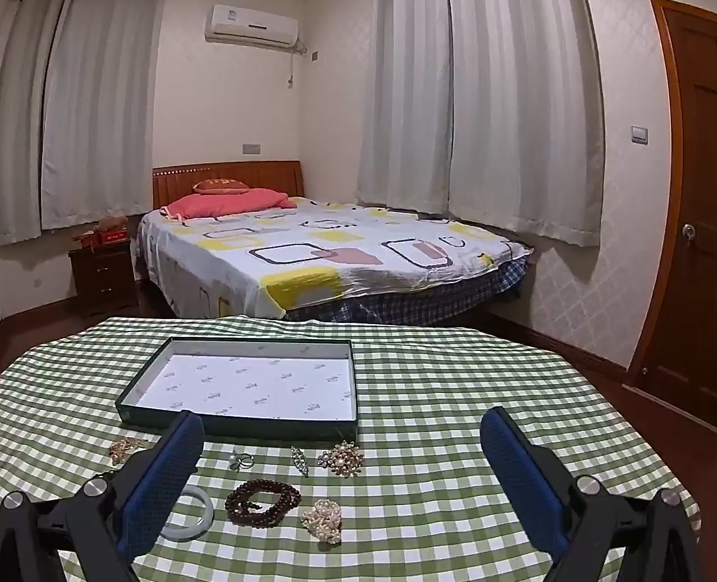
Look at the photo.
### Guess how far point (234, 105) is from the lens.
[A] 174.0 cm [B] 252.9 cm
[B]

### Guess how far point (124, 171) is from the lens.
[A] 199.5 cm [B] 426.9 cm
[A]

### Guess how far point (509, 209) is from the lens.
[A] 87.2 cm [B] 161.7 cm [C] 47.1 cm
[B]

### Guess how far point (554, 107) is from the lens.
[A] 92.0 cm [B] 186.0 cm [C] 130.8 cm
[C]

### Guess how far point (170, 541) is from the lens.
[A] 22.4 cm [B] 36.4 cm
[A]

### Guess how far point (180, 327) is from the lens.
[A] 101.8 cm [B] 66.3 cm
[B]

